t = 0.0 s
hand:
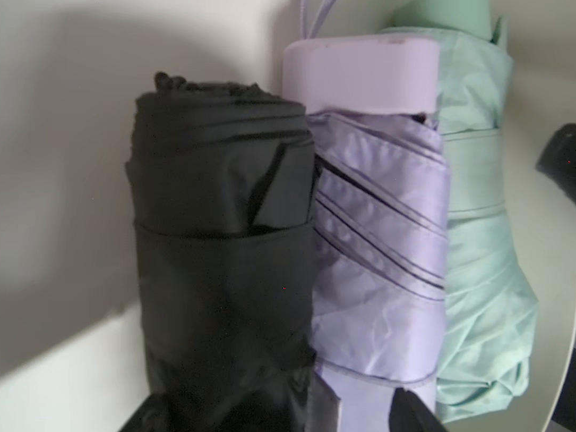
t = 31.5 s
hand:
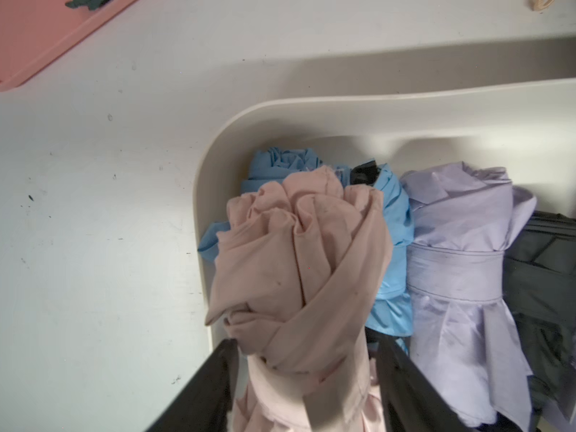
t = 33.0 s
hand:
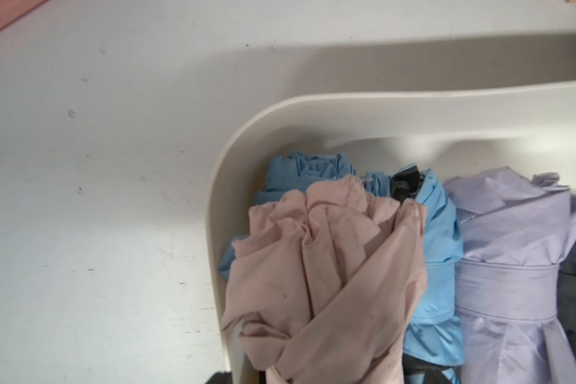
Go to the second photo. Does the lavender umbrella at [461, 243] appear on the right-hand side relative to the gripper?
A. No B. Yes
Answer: B. Yes
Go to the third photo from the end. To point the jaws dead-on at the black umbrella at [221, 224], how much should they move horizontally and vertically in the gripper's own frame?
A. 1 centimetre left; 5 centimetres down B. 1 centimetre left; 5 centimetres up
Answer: B. 1 centimetre left; 5 centimetres up
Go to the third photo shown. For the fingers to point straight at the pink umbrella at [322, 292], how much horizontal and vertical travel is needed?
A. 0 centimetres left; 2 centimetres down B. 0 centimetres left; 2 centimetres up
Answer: B. 0 centimetres left; 2 centimetres up
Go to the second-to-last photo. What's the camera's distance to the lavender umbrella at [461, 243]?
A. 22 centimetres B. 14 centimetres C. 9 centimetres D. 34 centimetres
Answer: B. 14 centimetres
